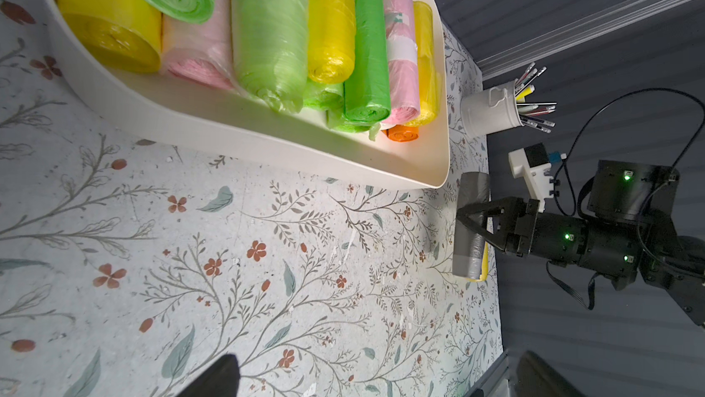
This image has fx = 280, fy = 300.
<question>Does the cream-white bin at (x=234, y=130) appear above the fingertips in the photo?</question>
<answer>Yes.</answer>
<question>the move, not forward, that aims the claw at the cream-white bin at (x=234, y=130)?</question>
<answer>7.9 centimeters left, then 5.3 centimeters up.</answer>
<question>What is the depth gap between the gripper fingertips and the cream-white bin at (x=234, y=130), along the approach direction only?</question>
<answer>9.7 centimeters.</answer>
